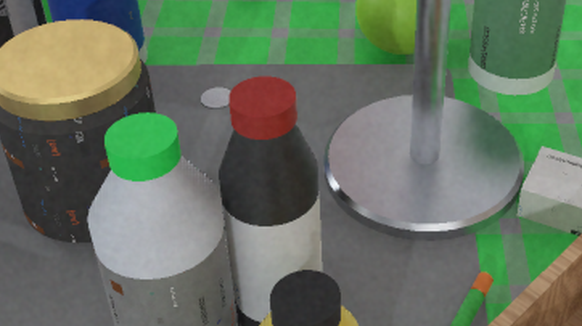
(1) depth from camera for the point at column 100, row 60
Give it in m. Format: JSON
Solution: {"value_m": 0.501}
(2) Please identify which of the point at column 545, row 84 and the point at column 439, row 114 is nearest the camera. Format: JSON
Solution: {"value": "point at column 439, row 114"}
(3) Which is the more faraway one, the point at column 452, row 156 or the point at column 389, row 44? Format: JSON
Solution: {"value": "point at column 389, row 44"}
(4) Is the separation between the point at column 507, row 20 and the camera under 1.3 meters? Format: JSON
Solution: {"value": true}
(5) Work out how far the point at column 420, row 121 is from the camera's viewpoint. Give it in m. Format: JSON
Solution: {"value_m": 0.541}
